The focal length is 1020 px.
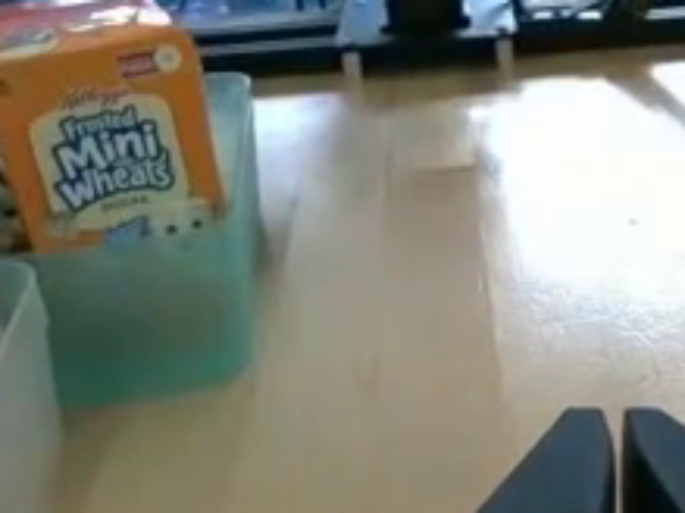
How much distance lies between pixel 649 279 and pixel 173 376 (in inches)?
7.85

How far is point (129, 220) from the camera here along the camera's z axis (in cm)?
40.8

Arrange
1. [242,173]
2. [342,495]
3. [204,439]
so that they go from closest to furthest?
[342,495]
[204,439]
[242,173]

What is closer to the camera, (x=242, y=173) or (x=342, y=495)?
(x=342, y=495)

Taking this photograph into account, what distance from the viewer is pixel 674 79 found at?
25.18 inches

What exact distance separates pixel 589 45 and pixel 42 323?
19.29 inches

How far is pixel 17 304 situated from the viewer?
358mm

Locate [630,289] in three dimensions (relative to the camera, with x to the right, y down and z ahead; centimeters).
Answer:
(12.4, 1.4, 42.0)

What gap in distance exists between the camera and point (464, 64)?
2.356 ft

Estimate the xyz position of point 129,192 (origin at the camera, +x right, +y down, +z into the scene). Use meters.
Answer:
(-0.078, -0.024, 0.404)

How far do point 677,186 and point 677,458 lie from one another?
1.451 ft

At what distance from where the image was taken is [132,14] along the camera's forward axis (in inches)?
15.89

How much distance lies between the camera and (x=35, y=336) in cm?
35.0

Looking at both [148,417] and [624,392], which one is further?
[148,417]

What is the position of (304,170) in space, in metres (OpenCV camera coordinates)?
(-0.018, -0.048, 0.579)

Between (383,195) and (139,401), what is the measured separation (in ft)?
0.627

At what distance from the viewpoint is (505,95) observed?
2.137ft

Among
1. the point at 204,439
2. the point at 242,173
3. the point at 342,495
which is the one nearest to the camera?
the point at 342,495

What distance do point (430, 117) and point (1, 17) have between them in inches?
10.95

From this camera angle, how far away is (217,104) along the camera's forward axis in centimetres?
51.9

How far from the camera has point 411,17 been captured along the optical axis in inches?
28.20

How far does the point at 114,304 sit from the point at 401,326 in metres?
0.113

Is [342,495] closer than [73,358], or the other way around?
[342,495]
